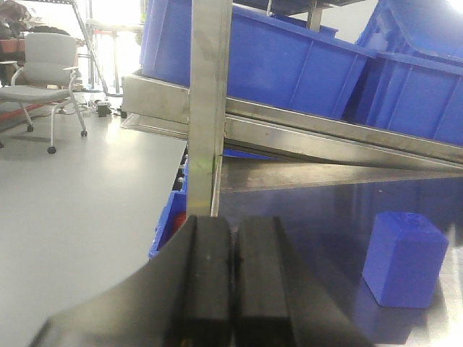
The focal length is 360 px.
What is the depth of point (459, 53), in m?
0.943
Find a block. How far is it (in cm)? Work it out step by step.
Location: (404, 259)
Edge pixels: (393, 306), (415, 213)
Apparent span = sqrt((415 - 393)^2 + (306 - 213)^2) = 96 px
Physical span: about 8.3 cm
Distance = focal length * physical span / apparent span = 360 * 8.3 / 96 = 31.1 cm
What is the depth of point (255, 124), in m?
0.641
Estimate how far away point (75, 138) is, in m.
2.764
